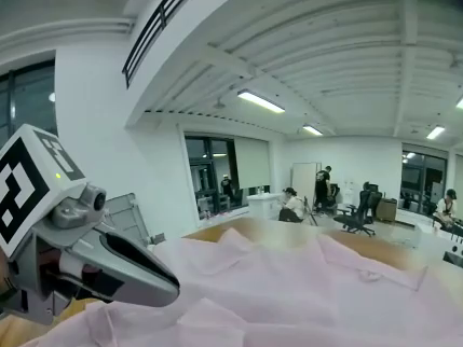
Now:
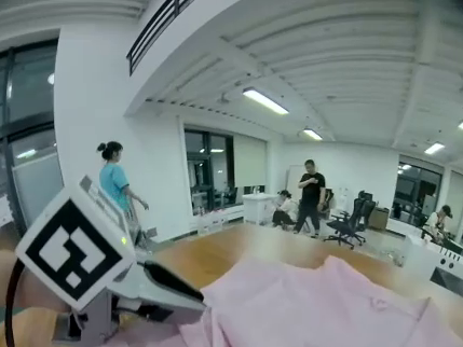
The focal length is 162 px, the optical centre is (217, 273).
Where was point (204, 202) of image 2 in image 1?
[210, 205]
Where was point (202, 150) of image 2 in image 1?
[204, 155]
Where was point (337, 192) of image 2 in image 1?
[343, 186]
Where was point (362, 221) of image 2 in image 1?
[369, 213]
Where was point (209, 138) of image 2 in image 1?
[211, 143]
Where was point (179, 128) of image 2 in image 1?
[180, 136]
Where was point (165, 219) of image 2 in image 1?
[172, 224]
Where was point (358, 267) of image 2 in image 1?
[350, 245]
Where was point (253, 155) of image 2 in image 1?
[255, 156]
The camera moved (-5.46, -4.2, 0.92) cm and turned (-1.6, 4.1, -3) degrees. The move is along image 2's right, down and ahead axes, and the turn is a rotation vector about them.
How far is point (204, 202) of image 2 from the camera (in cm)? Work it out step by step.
Same point in image 1: (210, 205)
Lens distortion: small
With the camera's turn undone = (210, 205) rotated by (1.6, -4.1, 3) degrees = (202, 199)
Parallax in y = 199 - 202 = -3 px, too small to triangulate
Depth by eye ~ 419.8 cm
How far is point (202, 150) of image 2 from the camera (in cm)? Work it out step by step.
Same point in image 1: (204, 155)
Lens distortion: too large to triangulate
Depth by eye ~ 356.4 cm
